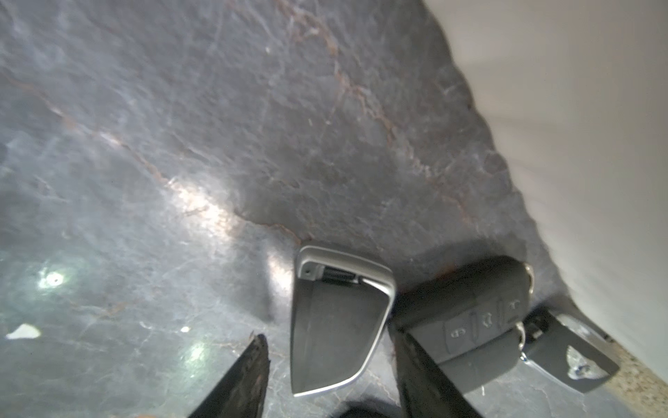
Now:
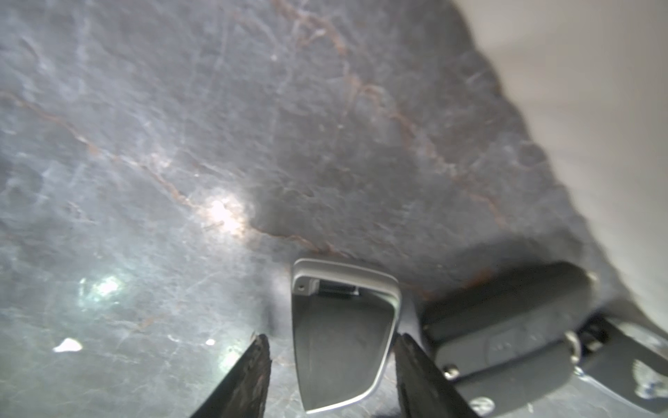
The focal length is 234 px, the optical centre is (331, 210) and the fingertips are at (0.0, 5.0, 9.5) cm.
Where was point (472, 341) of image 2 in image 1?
[432, 327]
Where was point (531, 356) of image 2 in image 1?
[487, 343]
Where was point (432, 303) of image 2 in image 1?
[402, 294]
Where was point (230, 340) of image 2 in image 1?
[206, 328]
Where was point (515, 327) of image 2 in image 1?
[469, 315]
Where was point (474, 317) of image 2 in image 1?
[437, 306]
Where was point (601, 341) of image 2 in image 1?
[542, 330]
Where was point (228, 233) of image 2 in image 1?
[210, 219]
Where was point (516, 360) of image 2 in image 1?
[475, 347]
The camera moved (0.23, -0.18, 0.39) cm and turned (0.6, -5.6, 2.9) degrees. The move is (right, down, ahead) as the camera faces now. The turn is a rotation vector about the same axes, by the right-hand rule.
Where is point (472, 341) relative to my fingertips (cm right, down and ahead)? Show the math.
In image 1: (432, 327)
Lens distortion: small
Without the rotation = (432, 327) rotated by (-0.6, 5.6, -2.9) degrees = (467, 330)
Parallax in y = 330 − 341 = -11 px
Pixels from centre = 330 − 210 = 120 px
Depth = (focal length × move down − pixels from centre × move ahead) / parallax = (234 × (-0.18) − 120 × 0.39) / (-11) = (-42.12 − 46.8) / (-11) = -88.92 / (-11) = 8.1 cm
Right of the camera ≈ 4.9 cm
Down from the camera ≈ 4.2 cm
From the fingertips = (right, down, depth) − fingertips = (4.9, 4.2, 8.1) − (0.0, 5.0, 9.5) = (4.9, -0.8, -1.4) cm
Between the fingers? maybe
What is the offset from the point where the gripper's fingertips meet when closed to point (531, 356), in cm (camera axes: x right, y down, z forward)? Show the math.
In image 1: (487, 343)
Lens distortion: small
Without the rotation = (487, 343) rotated by (-0.6, 5.6, -2.9) degrees = (531, 347)
Parallax in y = 347 − 356 = -9 px, too small to triangulate
Depth ≈ 9.4 cm
Right of the camera ≈ 8.1 cm
Down from the camera ≈ 5.5 cm
From the fingertips = (right, down, depth) − fingertips = (8.1, 5.5, 9.4) − (0.0, 5.0, 9.5) = (8.1, 0.5, -0.1) cm
Between the fingers? no
